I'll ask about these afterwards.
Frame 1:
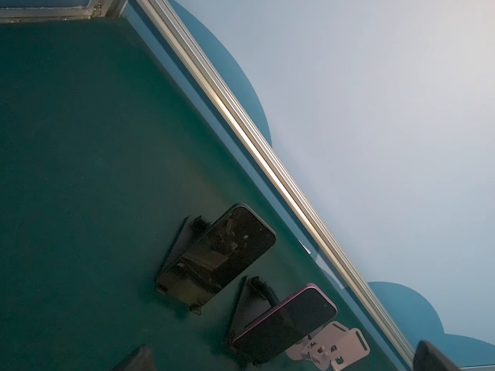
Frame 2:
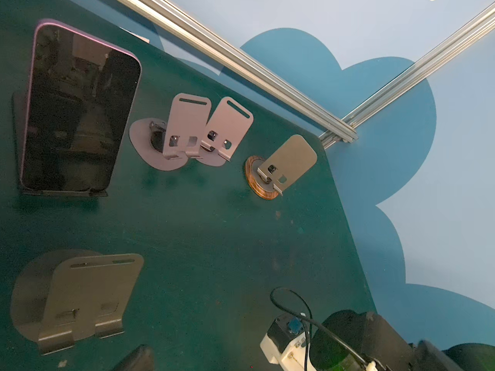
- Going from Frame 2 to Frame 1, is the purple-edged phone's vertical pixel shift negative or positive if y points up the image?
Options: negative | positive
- negative
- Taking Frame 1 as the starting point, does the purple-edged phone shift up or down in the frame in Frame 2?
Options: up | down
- up
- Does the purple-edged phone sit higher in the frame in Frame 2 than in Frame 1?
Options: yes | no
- yes
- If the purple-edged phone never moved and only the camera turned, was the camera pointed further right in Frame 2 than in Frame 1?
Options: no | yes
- yes
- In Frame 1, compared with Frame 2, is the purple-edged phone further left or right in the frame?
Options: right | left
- right
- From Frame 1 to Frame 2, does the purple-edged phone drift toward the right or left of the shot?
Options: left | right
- left
